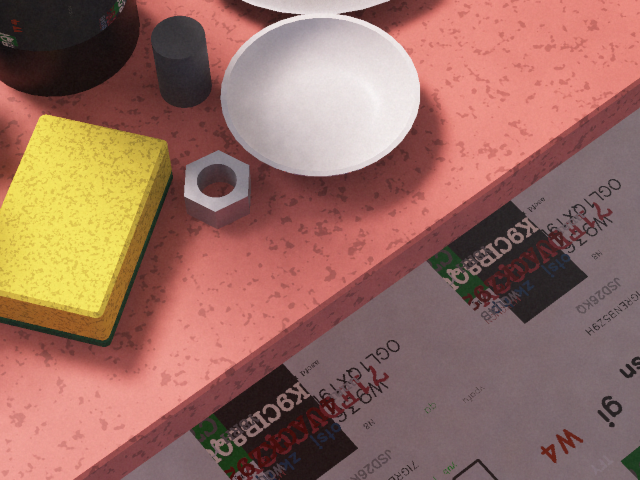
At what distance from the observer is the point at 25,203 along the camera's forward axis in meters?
0.878

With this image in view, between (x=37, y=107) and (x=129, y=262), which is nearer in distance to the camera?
(x=129, y=262)

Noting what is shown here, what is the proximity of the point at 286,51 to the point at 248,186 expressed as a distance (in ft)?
0.293

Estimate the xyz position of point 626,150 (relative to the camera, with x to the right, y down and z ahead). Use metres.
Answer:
(0.296, -0.086, 1.727)

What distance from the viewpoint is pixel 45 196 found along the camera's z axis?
34.62 inches

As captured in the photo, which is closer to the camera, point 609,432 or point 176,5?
point 176,5

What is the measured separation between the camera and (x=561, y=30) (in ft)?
3.164

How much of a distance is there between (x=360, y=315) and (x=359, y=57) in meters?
0.714

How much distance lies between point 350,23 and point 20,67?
17.4 cm

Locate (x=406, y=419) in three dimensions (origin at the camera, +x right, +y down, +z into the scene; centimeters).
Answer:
(7.7, 15.9, 158.6)

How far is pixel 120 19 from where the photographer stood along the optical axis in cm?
93.2

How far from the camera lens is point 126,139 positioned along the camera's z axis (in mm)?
896

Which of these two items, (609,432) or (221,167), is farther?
(609,432)

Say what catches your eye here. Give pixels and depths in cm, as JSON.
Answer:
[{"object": "sponge", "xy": [78, 227], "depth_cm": 87.0}, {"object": "nut", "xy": [214, 173], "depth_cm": 91.3}]

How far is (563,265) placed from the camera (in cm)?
166.3

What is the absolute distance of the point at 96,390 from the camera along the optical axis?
0.860 metres

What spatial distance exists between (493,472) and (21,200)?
0.774 m

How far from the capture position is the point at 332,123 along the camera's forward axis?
0.932 metres
